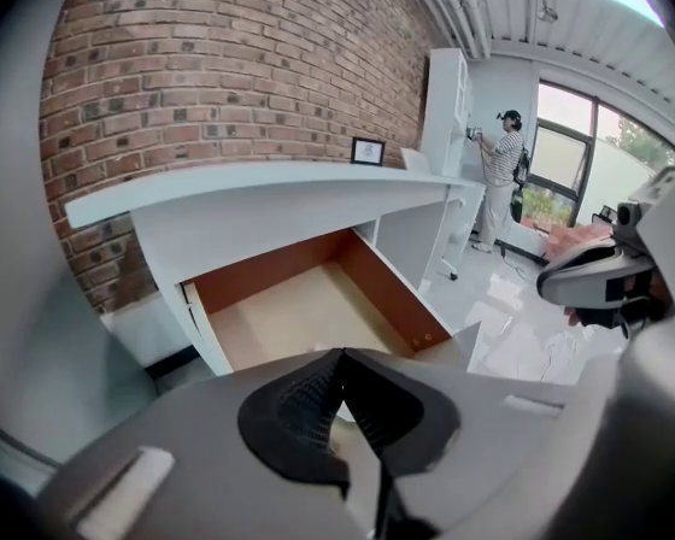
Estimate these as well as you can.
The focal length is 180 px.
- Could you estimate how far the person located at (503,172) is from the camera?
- The distance from the camera to the person located at (503,172) is 169.6 cm.
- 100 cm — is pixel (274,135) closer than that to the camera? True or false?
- True
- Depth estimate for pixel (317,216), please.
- Pixel (317,216) appears at a camera distance of 20.7 cm.
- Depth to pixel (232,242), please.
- Relative to the camera, pixel (232,242) sits at a depth of 15.2 cm.
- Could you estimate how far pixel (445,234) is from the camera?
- The camera sees pixel (445,234) at a depth of 94.3 cm.
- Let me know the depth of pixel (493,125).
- The estimated depth of pixel (493,125) from the camera is 154.8 cm.
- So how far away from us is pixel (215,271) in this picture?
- The estimated depth of pixel (215,271) from the camera is 21.3 cm.
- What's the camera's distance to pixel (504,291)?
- The range from the camera to pixel (504,291) is 131.3 cm.
